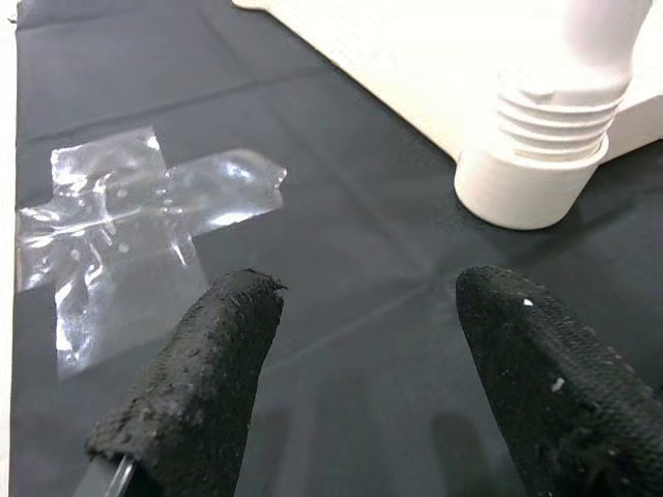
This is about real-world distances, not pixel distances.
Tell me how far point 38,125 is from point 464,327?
27.9 centimetres

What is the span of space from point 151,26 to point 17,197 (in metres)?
0.219

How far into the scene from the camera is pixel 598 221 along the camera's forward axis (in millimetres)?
203

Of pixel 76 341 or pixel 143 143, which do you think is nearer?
pixel 76 341

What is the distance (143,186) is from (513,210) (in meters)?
0.179

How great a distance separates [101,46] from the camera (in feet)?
1.081

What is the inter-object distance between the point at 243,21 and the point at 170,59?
0.088 metres

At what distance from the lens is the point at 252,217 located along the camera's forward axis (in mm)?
201

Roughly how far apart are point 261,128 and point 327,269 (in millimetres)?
114

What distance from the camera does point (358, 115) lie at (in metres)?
0.262

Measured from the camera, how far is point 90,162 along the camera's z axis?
0.748 feet

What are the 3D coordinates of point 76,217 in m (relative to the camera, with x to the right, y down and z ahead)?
(-0.124, -0.017, 0.200)

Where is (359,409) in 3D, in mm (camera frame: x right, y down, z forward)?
(8, 53, 145)

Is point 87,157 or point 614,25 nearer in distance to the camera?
point 614,25

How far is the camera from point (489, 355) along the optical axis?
87mm

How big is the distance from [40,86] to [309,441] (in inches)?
11.90

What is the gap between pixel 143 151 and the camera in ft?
0.769

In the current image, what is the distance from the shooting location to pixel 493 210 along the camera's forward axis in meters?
0.196

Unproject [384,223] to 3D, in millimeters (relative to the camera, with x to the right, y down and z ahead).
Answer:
(23, -14, 202)

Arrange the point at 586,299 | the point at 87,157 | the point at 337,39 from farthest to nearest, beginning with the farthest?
the point at 337,39 → the point at 87,157 → the point at 586,299

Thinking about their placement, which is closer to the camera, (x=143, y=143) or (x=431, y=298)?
(x=431, y=298)

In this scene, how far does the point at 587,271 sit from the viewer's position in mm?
183

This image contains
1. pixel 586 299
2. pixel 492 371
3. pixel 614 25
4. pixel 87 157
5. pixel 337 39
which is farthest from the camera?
pixel 337 39
